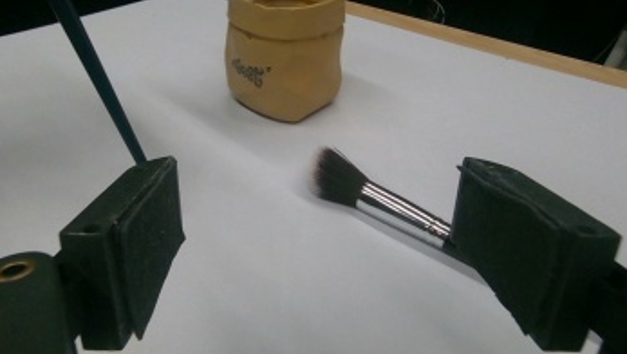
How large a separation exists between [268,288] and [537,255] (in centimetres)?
11.6

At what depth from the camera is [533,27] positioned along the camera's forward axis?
1.416 meters

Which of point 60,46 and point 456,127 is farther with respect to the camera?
point 60,46

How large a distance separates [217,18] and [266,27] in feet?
0.769

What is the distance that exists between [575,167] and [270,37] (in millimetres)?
197

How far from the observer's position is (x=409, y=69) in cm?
34.1

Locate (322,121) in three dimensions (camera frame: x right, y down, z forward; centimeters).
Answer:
(0.6, -3.8, 27.3)

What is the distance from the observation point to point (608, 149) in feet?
0.842

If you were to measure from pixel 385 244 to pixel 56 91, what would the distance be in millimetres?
277

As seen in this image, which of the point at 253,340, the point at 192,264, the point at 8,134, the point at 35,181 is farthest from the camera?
the point at 8,134

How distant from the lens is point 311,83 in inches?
10.03

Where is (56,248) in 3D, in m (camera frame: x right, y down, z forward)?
(-0.123, 0.034, 0.179)

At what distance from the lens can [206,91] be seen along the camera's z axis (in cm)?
30.2

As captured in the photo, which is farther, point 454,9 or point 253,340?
point 454,9

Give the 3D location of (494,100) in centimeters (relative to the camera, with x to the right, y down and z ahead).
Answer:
(13.5, -5.8, 30.3)

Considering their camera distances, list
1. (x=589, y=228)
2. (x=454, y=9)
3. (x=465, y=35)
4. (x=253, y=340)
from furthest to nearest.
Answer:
1. (x=454, y=9)
2. (x=465, y=35)
3. (x=253, y=340)
4. (x=589, y=228)

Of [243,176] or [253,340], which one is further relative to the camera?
[243,176]

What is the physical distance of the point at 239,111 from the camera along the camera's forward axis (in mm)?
280

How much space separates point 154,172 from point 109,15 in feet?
1.427

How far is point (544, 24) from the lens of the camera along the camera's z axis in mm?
1415

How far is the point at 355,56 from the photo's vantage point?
359mm

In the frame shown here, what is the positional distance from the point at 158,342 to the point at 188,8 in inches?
16.35

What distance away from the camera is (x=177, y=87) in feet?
1.003
